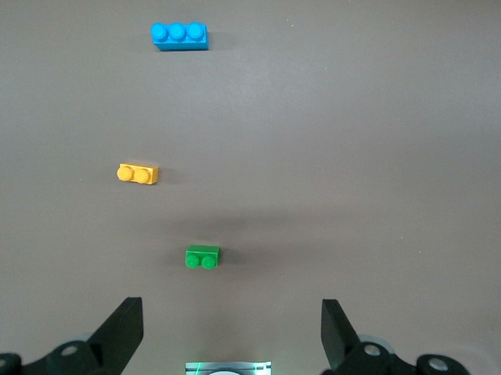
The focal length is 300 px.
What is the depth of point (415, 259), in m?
0.657
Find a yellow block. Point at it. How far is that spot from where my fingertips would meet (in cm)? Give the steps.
Where the fingertips would meet: at (233, 305), depth ≈ 16.4 cm
Yellow block: at (139, 173), depth ≈ 56.6 cm
Forward = object depth - fingertip depth = 56.6 - 16.4 = 40.2 cm
Right of the fingertips ≈ -20.1 cm
Down from the fingertips ≈ -9.4 cm
Straight-line distance = √(forward² + right² + down²) = √(40.2² + (-20.1)² + (-9.4)²) = 45.9 cm
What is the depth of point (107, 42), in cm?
56.8
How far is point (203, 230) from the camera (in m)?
0.637
